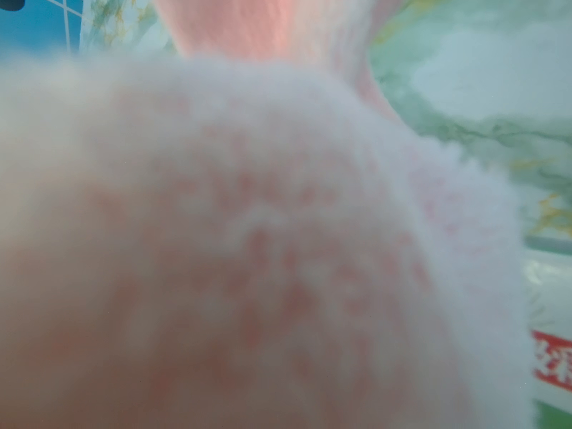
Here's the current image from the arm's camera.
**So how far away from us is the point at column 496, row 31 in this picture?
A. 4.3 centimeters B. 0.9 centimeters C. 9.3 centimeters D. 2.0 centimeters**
C

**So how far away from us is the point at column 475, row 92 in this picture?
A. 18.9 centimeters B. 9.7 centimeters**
B

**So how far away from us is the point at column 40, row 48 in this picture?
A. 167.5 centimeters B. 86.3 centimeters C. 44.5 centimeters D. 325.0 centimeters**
C

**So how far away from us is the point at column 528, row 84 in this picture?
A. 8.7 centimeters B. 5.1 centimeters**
A

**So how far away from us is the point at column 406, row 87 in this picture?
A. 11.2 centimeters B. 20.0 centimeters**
A

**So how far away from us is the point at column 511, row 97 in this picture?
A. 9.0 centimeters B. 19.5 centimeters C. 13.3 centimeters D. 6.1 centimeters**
A

